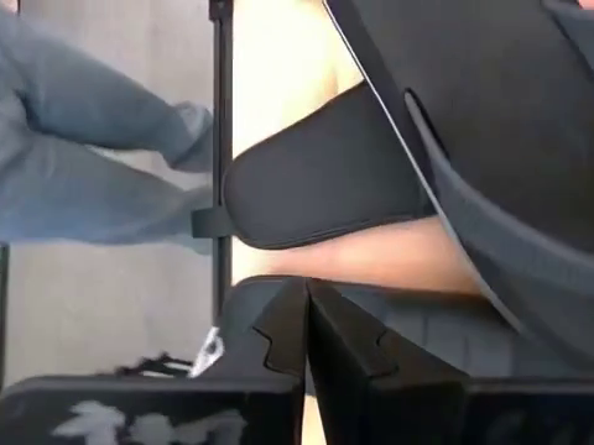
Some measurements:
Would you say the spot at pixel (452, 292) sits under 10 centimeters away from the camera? no
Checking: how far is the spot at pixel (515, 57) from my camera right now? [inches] 7.3 inches
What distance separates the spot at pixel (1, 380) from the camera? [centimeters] 179.1 centimeters
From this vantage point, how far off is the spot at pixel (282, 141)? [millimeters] 290 millimeters
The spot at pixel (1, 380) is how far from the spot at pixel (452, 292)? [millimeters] 2274 millimeters
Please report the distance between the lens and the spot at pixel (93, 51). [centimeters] 147.5 centimeters
